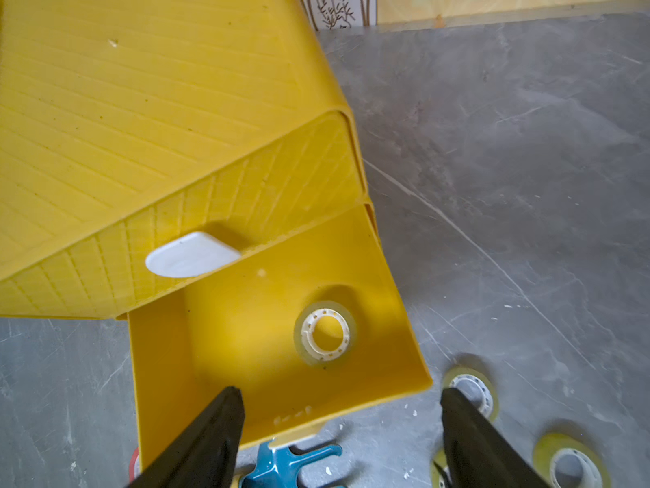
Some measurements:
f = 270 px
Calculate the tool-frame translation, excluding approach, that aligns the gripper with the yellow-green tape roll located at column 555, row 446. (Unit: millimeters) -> 179 millimeters right, then 149 millimeters down
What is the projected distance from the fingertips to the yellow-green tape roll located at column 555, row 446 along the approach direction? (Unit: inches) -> 2.8 inches
